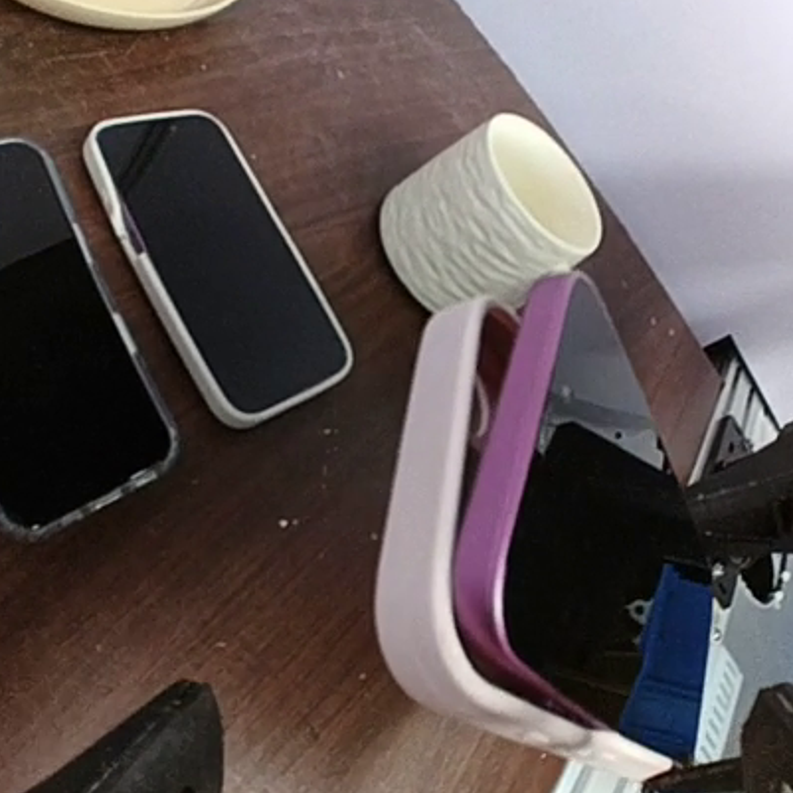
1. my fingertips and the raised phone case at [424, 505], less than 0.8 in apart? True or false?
False.
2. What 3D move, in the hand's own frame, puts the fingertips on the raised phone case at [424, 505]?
Left 0.3 in / up 1.5 in / forward 0.3 in.
